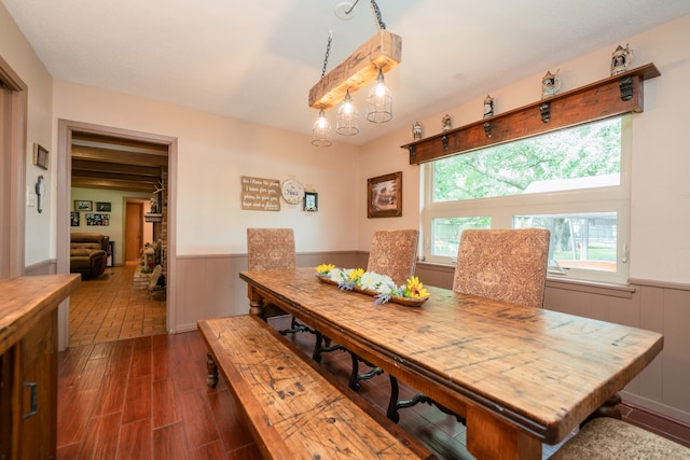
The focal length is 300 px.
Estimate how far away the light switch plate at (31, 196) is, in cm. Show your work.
Edges: (31, 186), (31, 206)
True size ≈ 14.8 cm
Size in pixels = 206 - 186 = 20 px
Depth = focal length × true size / size in pixels = 300 × 14.8 / 20 = 222.0 cm
